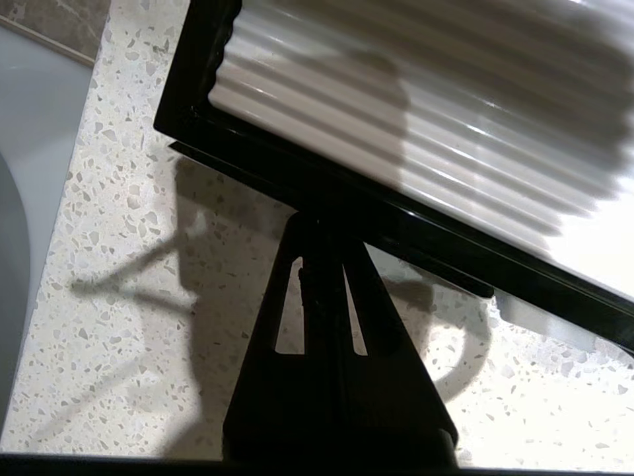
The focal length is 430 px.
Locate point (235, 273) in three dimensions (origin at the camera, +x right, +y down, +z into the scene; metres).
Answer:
(-0.033, 0.014, 0.173)

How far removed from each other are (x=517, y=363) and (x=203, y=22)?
161mm

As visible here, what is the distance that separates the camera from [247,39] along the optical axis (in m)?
0.086

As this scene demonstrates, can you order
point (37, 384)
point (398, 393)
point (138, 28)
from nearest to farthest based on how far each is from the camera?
point (398, 393) < point (138, 28) < point (37, 384)

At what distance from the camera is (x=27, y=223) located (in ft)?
1.466

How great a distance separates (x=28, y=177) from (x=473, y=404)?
0.460m

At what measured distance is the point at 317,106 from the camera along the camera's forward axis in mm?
88

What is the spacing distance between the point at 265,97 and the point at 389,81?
0.025 m

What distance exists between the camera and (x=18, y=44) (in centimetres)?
38.8

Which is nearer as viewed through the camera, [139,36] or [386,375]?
[386,375]

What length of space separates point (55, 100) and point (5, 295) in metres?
0.254

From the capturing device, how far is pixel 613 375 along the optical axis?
0.170m

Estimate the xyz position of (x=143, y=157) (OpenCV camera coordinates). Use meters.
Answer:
(-0.068, -0.032, 0.163)

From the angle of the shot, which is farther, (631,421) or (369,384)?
(631,421)

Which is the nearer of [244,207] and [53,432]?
[244,207]

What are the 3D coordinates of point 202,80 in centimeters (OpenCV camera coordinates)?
(-2.4, -3.2, 8.7)

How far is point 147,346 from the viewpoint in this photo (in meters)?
0.187

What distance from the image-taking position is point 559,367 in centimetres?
17.1

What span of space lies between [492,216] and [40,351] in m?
0.207

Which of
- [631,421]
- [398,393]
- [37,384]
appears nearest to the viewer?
[398,393]

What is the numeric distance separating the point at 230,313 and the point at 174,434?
0.073 metres

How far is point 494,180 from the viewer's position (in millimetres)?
89

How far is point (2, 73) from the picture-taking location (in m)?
0.398
